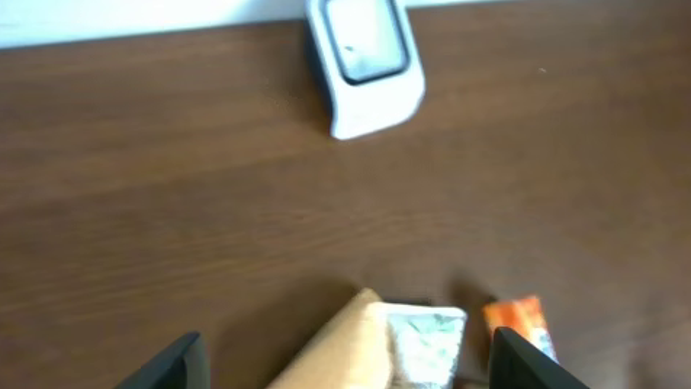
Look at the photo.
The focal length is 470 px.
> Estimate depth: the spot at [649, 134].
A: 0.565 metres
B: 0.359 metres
A
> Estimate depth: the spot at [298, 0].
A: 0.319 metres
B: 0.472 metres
B
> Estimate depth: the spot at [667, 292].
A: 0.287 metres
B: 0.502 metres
B
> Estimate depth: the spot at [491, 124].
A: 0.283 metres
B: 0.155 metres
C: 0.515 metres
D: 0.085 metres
C
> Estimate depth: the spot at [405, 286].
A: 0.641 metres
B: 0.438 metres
B
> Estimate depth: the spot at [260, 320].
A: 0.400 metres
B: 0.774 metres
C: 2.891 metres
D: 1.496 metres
A
